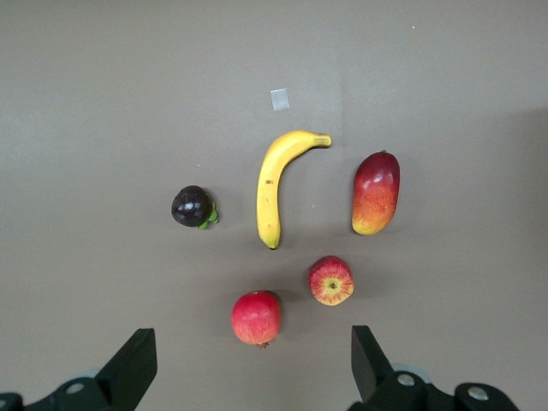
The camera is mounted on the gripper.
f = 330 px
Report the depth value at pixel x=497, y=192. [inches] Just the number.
19.3
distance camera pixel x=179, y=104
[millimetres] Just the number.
514
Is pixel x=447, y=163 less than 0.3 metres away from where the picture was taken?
no
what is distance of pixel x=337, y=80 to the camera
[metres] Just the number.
0.488
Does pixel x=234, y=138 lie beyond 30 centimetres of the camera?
yes
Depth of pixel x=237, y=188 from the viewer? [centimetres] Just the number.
52.6
